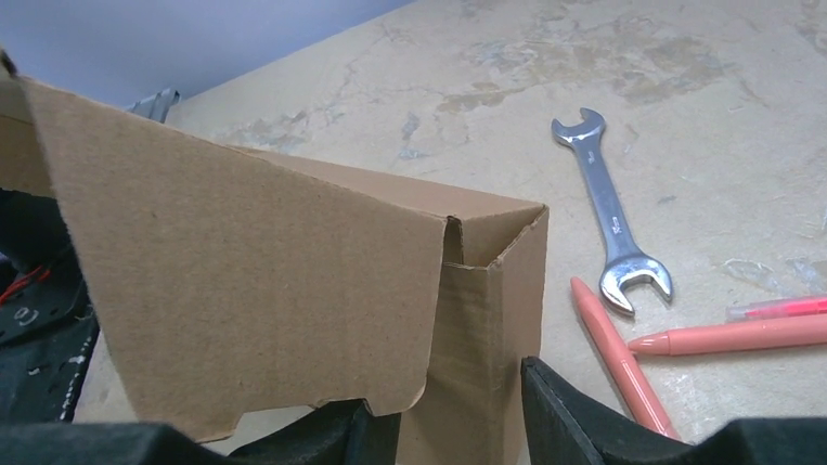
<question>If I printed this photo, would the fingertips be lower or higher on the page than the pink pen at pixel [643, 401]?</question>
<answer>higher</answer>
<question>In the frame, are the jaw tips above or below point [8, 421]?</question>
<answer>above</answer>
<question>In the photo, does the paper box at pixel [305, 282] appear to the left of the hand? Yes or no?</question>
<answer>yes</answer>
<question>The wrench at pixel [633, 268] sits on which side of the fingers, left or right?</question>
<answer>right</answer>
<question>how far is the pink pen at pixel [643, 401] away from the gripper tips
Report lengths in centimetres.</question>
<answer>8.6 cm</answer>
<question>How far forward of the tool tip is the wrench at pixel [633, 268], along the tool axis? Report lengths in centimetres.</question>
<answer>7.6 cm</answer>
